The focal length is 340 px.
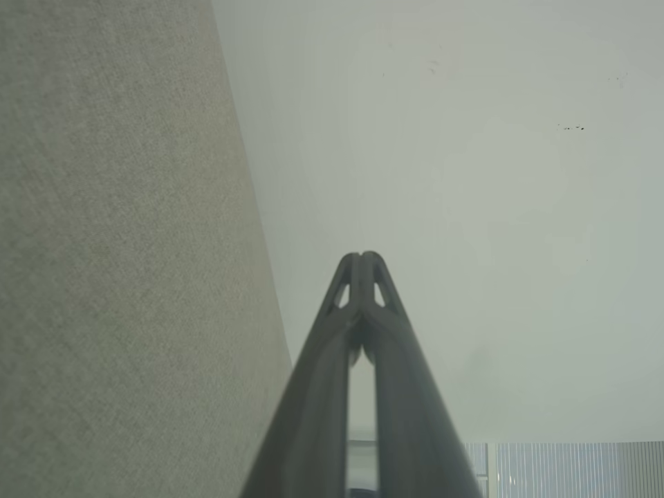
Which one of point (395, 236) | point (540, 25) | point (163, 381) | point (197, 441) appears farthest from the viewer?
point (395, 236)

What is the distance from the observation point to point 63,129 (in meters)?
0.157

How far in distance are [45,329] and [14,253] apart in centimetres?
3.5

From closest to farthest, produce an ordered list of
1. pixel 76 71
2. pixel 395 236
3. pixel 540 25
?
pixel 76 71 → pixel 540 25 → pixel 395 236

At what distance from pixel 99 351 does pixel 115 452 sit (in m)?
0.059

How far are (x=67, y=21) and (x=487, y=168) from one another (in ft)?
1.918

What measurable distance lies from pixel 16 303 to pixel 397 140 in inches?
21.02

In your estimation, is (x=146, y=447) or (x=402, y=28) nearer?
(x=146, y=447)

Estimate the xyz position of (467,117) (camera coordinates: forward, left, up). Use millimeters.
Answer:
(535, -225, 219)

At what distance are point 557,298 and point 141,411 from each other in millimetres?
808

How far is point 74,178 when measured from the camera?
16.4 cm

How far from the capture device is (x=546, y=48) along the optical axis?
0.458 meters

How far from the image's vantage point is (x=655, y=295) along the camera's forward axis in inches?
25.71

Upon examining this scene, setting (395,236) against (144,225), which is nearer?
(144,225)

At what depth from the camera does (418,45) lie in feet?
1.589

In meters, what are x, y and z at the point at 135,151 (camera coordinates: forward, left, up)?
(0.204, 0.112, 0.056)

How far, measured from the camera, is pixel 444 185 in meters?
0.611

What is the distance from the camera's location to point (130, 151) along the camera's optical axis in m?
0.199

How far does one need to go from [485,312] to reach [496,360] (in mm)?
166

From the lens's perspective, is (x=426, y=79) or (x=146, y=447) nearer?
(x=146, y=447)

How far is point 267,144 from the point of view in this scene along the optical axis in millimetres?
610

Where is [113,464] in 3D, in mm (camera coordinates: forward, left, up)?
(189, 115, -114)

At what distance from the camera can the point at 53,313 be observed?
0.156 metres
